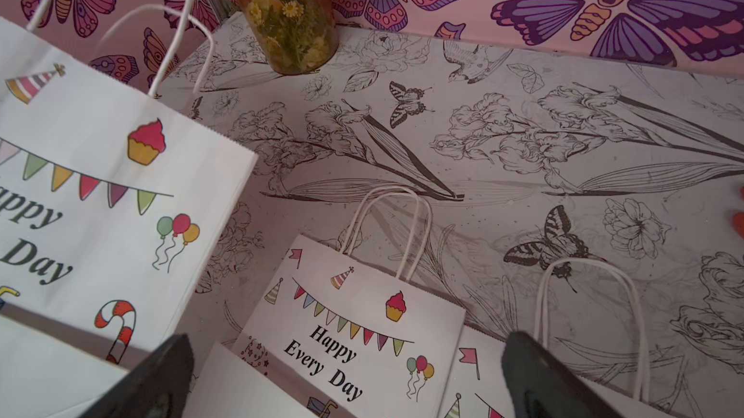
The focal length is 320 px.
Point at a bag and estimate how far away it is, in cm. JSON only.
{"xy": [349, 337], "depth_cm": 32.8}
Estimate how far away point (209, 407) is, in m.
0.307
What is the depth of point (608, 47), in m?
0.477
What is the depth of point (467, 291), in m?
0.333
